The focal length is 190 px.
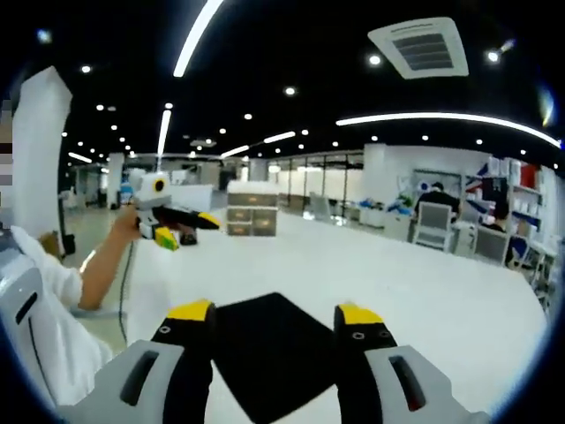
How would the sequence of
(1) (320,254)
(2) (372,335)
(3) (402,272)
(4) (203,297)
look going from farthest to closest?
1. (1) (320,254)
2. (3) (402,272)
3. (4) (203,297)
4. (2) (372,335)

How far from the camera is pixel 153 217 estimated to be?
10.86 inches

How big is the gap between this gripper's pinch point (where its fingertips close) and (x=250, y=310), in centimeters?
25.7

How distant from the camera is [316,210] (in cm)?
303.8

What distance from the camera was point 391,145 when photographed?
4.115 metres

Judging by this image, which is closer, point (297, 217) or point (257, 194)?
point (257, 194)

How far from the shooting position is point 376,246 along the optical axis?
0.794 meters

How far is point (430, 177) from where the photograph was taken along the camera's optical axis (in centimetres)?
343.4

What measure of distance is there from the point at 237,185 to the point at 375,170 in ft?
15.927

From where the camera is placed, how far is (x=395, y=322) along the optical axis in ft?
0.917

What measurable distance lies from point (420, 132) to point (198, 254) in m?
5.067

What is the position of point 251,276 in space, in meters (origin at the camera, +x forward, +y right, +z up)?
(0.490, -0.075, -0.155)

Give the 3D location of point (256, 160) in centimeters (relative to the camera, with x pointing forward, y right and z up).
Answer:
(566.6, -69.5, 185.1)

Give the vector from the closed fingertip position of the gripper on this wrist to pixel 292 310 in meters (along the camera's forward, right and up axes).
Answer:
(0.220, 0.017, -0.130)

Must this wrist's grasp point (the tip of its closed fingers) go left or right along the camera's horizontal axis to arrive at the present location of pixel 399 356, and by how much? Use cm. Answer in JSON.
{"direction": "right", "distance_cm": 3.7}

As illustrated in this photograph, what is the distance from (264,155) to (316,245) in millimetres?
5359

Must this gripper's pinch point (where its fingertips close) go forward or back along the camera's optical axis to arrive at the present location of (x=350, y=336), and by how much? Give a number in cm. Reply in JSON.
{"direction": "back", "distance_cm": 5.8}

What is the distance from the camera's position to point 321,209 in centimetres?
285.2

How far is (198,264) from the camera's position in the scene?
52.6 cm

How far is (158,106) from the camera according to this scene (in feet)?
9.264

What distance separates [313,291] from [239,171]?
5755 mm

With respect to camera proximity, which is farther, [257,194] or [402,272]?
[257,194]

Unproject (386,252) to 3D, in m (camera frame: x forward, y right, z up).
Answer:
(0.706, 0.466, -0.143)

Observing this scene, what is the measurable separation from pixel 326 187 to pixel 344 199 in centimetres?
69.6

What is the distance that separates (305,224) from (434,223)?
1651mm

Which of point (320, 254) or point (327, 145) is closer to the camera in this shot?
point (320, 254)

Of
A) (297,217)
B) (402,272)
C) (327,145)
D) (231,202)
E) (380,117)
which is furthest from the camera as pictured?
(327,145)
